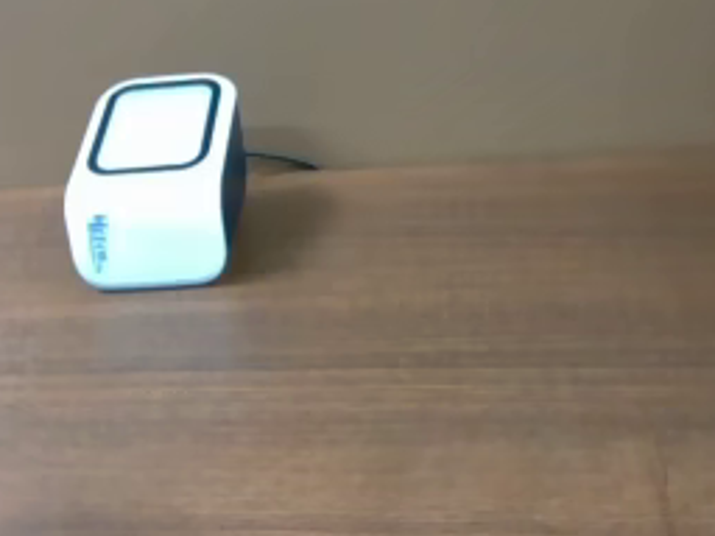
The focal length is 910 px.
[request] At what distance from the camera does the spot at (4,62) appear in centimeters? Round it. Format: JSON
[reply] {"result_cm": 64}
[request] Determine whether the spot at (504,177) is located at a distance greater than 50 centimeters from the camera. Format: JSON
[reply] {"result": true}
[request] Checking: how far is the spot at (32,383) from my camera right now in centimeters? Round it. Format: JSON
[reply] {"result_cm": 46}
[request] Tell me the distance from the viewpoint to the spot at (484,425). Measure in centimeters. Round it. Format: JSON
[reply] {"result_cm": 40}
